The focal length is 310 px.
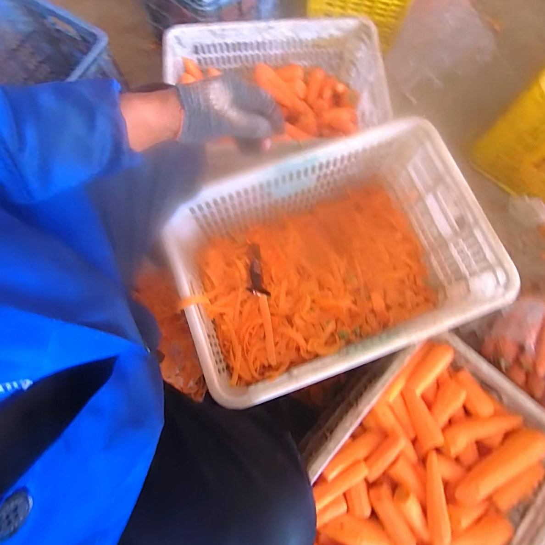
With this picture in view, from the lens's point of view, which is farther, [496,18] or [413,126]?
[496,18]

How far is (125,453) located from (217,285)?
0.51m

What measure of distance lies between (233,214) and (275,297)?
226 mm

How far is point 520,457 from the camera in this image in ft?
1.86

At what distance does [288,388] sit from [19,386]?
41.1 cm

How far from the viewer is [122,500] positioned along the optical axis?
269 mm

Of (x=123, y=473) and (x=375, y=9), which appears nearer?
(x=123, y=473)

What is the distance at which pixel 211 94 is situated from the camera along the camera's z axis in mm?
356

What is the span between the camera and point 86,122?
1.098 feet

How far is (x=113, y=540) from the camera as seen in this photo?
261 mm

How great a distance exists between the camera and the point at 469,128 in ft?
3.51

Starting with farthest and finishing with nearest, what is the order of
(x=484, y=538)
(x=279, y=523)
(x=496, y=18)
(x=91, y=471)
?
(x=496, y=18)
(x=484, y=538)
(x=279, y=523)
(x=91, y=471)

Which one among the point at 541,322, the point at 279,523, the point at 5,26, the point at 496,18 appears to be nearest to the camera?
the point at 279,523

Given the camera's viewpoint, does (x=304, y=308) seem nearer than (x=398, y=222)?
Yes

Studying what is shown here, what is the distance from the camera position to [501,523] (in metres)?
0.55

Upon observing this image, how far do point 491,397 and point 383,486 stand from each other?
11.13 inches

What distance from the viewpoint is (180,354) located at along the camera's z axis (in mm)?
792

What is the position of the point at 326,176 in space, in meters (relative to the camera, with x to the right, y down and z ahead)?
(0.130, -0.233, 0.747)

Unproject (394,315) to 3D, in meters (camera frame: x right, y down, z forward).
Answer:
(0.299, 0.105, 0.756)

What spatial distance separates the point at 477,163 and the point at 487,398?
2.473 feet

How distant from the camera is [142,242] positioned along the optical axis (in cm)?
54.6

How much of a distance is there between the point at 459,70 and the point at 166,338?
52.55 inches

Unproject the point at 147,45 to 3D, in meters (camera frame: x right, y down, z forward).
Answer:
(-0.460, -0.839, 1.139)
